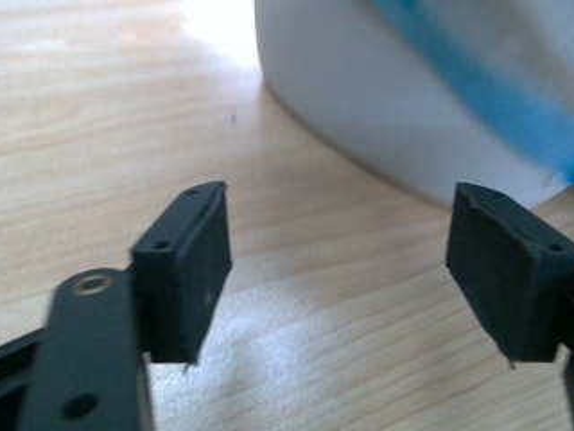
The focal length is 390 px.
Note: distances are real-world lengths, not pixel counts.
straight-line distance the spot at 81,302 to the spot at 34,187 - 13.2 cm.
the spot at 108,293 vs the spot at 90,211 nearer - The spot at 108,293.
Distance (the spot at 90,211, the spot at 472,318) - 16.3 cm.
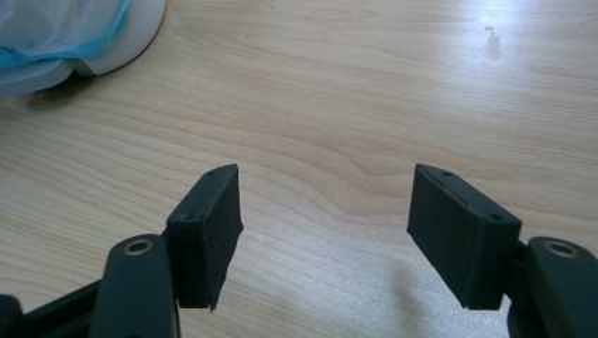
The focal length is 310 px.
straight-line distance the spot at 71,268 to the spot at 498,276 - 18.2 cm.
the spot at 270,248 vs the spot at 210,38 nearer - The spot at 270,248.
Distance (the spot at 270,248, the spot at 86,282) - 8.9 cm.
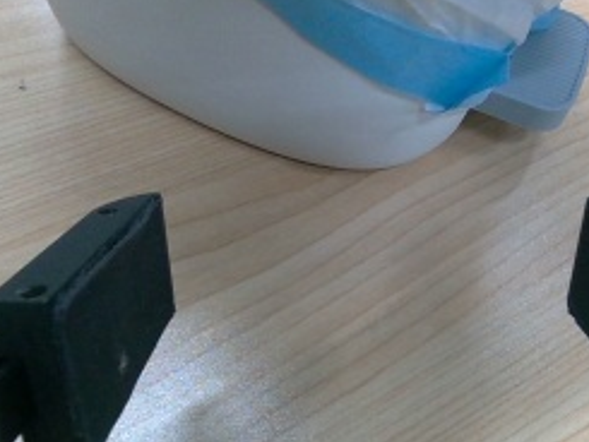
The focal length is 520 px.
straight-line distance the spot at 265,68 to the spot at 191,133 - 5.0 cm.
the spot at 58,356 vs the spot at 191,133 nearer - The spot at 58,356.
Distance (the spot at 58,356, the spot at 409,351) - 10.4 cm.
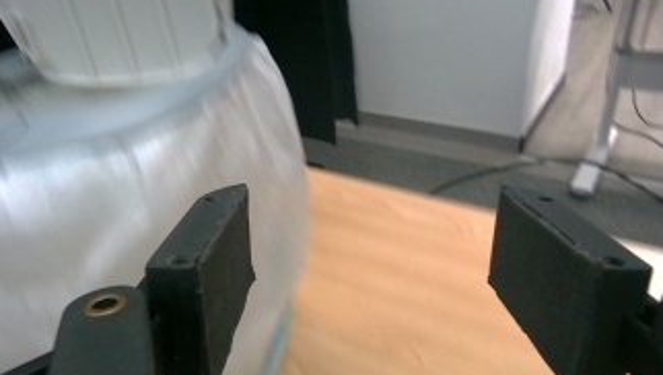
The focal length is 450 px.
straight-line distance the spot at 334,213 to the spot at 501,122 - 138.9 cm.
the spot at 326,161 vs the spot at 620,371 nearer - The spot at 620,371.
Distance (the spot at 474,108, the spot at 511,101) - 14.4 cm.
